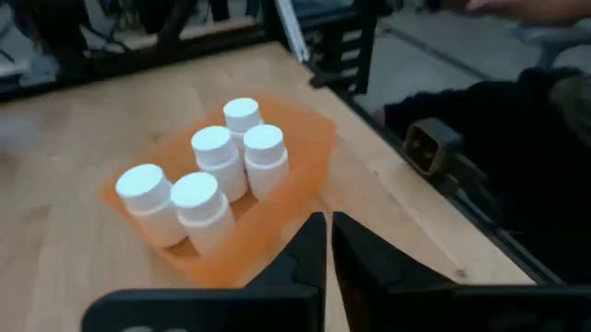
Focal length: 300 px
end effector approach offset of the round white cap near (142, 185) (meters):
0.11
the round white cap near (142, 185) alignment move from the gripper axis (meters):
0.13 to the left, 0.03 down
